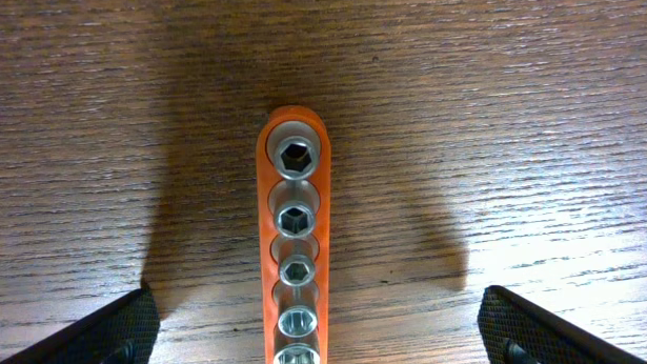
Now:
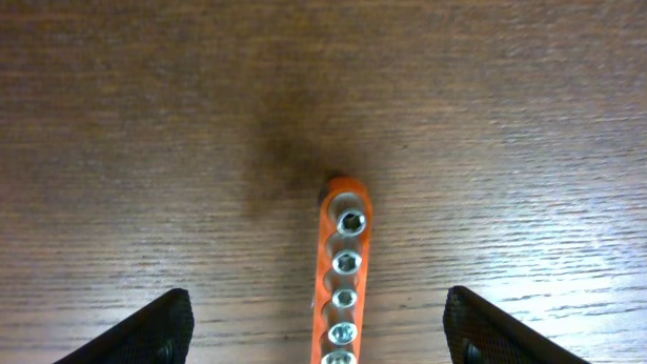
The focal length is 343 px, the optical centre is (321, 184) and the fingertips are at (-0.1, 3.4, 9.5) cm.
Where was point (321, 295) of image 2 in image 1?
[269, 272]
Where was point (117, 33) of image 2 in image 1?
out of view
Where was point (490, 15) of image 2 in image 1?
out of view
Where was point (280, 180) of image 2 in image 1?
[203, 114]
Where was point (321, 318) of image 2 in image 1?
[272, 302]
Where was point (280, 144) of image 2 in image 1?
[197, 60]
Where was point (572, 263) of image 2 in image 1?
[597, 215]
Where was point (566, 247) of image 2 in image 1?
[590, 195]
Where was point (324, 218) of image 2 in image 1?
[262, 160]
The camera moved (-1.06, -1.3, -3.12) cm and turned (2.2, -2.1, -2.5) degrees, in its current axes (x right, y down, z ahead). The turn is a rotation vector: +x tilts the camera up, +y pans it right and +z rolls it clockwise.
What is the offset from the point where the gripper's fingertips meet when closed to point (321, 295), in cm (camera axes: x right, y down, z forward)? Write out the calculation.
In image 1: (269, 272)
Lens distortion: small
Without the rotation = (269, 272) rotated by (-2.2, 2.1, 2.5) degrees = (277, 284)
Shift in x = 277 - 321 = -44 px
Pixels from centre = 277 - 321 = -44 px
Depth = (focal length · move right - pixels from centre · move ahead) / shift = (343 · (-1.06) - (-44) · (-3.12)) / (-44) = (-363.58 - 137.28) / (-44) = -500.86 / (-44) = 11.4 cm
Right of the camera = (x - centre x) · depth / focal length = (321 - 321) · 11.4 / 343 = 0.0 cm
Down from the camera = (y - centre y) · depth / focal length = (295 - 184) · 11.4 / 343 = 3.7 cm
From the fingertips = (right, down, depth) - fingertips = (0.0, 3.7, 11.4) - (-0.1, 3.4, 9.5) = (0.1, 0.3, 1.9) cm
Between the fingers? no
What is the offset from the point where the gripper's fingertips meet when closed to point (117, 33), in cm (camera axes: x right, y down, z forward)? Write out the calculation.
In image 1: out of view, so can't triangulate
Estimated depth ≈ 9.7 cm
Right of the camera ≈ -5.9 cm
Down from the camera ≈ -4.4 cm
From the fingertips = (right, down, depth) - fingertips = (-5.9, -4.4, 9.7) - (-0.1, 3.4, 9.5) = (-5.8, -7.8, 0.2) cm
Between the fingers? no
